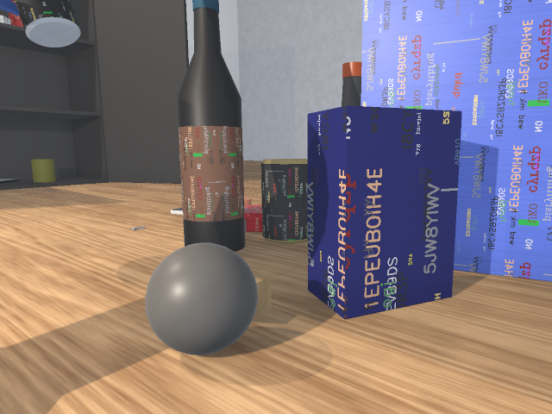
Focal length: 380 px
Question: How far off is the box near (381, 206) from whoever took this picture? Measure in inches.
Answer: 10.8 in or so.

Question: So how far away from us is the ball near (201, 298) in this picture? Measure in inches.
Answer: Roughly 8.2 in.

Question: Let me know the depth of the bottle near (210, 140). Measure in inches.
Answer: The camera is 17.5 in from the bottle near (210, 140).

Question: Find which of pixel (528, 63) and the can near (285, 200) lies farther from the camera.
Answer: The can near (285, 200) is deeper.

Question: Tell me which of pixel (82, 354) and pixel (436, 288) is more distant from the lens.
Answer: pixel (436, 288)

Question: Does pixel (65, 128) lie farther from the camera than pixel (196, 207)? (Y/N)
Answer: Y.

